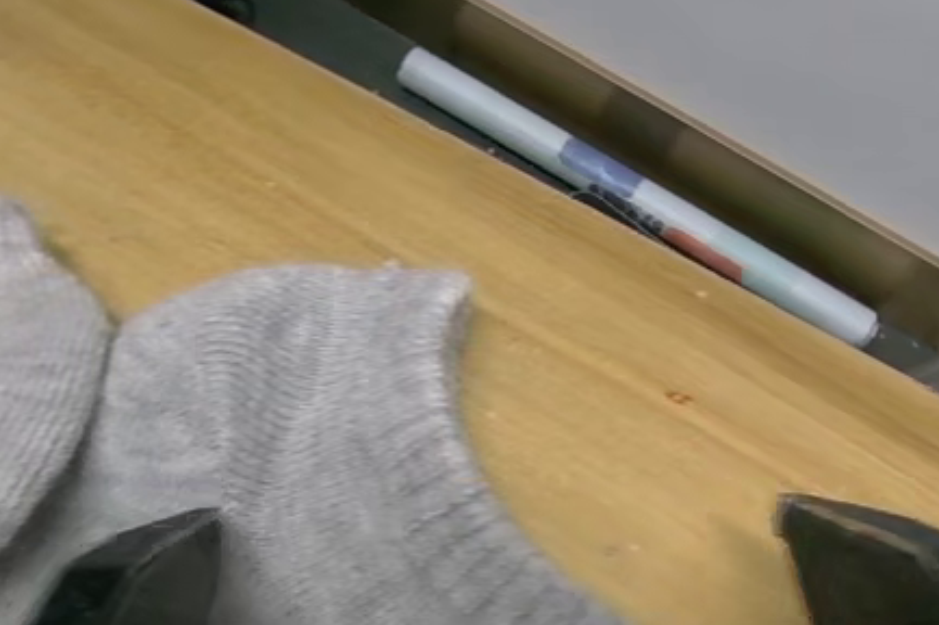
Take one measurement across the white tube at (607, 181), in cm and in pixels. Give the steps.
Physical size: about 58.0 cm
Edges: (402, 63), (873, 336)
Apparent size = sqrt((873 - 402)^2 + (336 - 63)^2) = 544 px
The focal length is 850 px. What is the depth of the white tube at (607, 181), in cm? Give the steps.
Distance = focal length * physical size / apparent size = 850 * 58.0 / 544 = 90.6 cm
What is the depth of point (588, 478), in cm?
12.8
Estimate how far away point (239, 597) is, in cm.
10.8
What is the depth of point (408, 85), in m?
0.93
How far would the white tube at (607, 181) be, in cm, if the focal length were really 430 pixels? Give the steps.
Distance = focal length * physical size / apparent size = 430 * 58.0 / 544 = 45.8 cm
